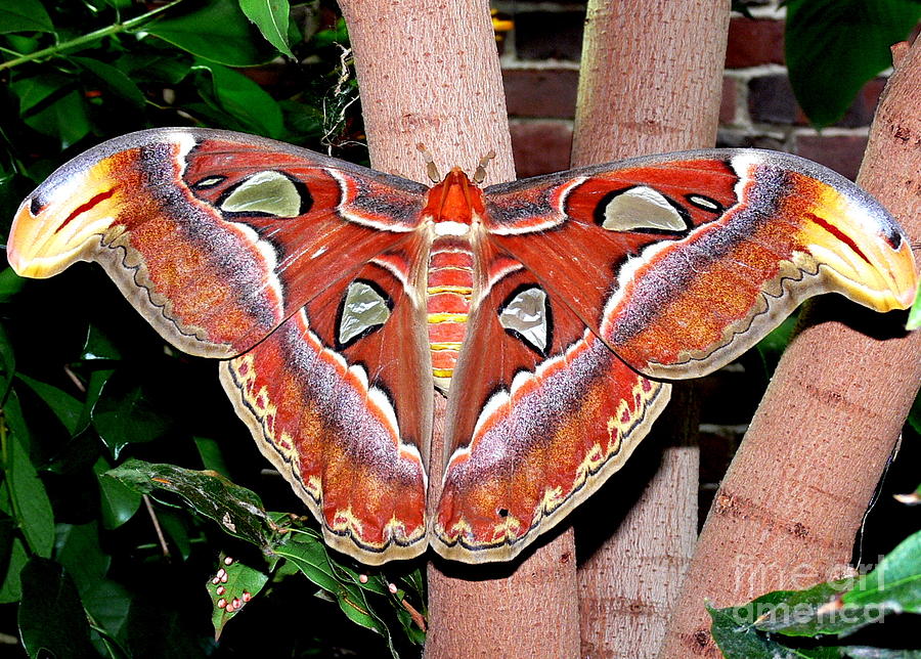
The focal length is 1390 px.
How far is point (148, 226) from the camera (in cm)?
37.3
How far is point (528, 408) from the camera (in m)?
0.38
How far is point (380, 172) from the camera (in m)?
0.38
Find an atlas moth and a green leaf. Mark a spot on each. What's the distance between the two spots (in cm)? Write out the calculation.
Atlas moth: at (456, 306), depth ≈ 38.3 cm
Green leaf: at (203, 496), depth ≈ 36.8 cm
Difference in the image plane ≈ 8.4 cm
Depth difference = 38.3 - 36.8 = 1.5 cm
Distance = √(difference in the image plane² + depth difference²) = √(8.4² + 1.5²) = 8.5 cm
